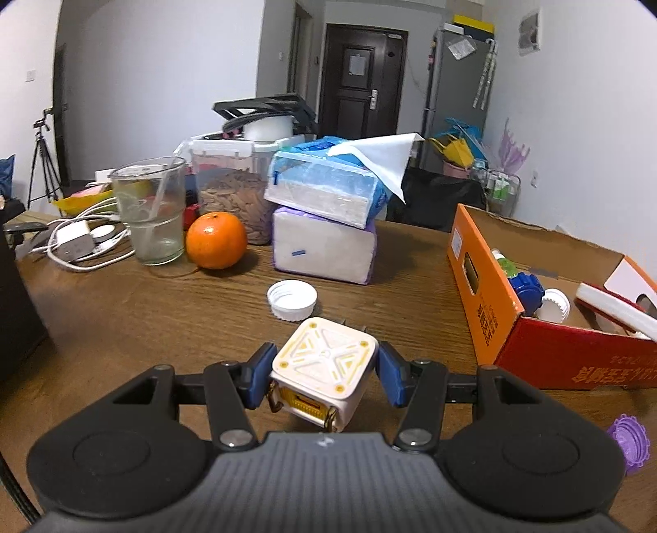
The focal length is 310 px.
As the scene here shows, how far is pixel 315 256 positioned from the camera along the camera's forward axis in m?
0.300

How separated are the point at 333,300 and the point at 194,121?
8.955 feet

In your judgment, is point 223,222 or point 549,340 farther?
point 223,222

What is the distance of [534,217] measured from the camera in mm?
1421

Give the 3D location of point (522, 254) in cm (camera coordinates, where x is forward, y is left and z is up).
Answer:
(37.0, -27.6, 2.7)

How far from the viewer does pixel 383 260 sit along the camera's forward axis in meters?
0.359

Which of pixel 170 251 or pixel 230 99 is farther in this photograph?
pixel 230 99

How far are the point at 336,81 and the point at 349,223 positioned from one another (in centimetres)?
451.7

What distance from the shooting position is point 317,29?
3.198 metres

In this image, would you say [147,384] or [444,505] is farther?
[147,384]

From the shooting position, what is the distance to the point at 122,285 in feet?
0.885

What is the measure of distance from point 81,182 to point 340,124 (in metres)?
3.715

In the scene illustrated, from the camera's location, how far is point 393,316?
0.893 ft

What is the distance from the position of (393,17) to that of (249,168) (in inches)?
181.96

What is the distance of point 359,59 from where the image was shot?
3.619 metres

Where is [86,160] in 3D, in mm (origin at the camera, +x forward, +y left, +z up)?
(2657, 2881, 1355)

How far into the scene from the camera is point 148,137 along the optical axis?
243.2 centimetres

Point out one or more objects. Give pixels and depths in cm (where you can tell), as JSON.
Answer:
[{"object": "straw", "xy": [159, 194], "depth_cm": 27.5}, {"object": "purple cap", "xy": [628, 441]}, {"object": "white bottle cap", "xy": [292, 300], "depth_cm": 25.7}, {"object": "orange cardboard box", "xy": [489, 304], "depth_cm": 22.1}]
